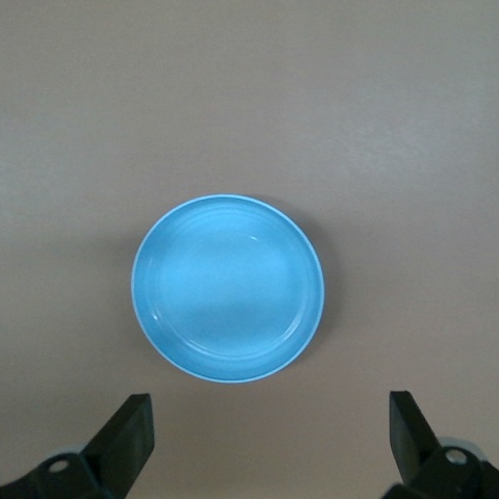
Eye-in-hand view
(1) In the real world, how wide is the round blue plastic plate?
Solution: 197 mm
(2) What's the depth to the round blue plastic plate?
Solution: 427 mm
